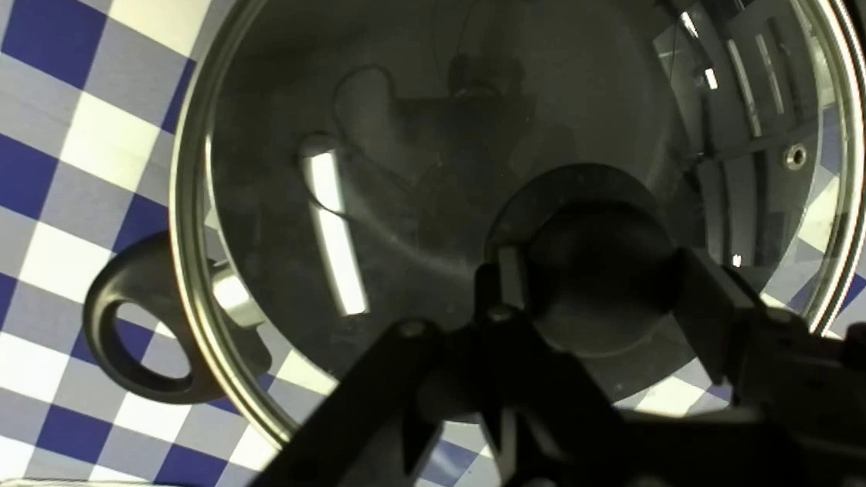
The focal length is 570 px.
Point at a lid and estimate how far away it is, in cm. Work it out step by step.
Pixel: (441, 78)
Opposite edges: (172, 215), (860, 73)
Span in pixels = sqrt((860 - 172)^2 + (215 - 73)^2) = 703 px
True span ≈ 22.9 cm
Distance = focal length * true span / span in pixels = 570 * 22.9 / 703 = 18.6 cm
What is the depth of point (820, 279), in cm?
20.8
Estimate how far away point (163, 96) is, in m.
0.326
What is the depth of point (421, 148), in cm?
19.1
